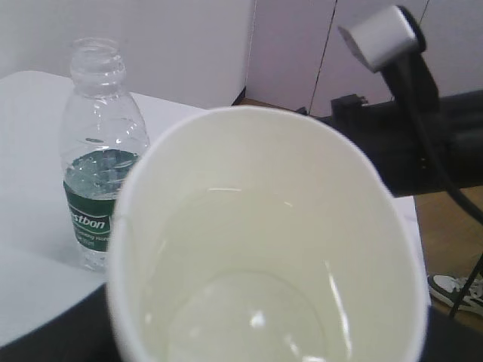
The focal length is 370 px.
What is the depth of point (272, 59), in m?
2.140
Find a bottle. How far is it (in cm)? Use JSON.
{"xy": [104, 139], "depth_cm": 23.9}
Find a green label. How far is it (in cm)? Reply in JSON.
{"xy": [91, 214], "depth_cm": 26.2}
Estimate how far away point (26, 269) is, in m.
0.292
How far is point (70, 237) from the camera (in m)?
0.323
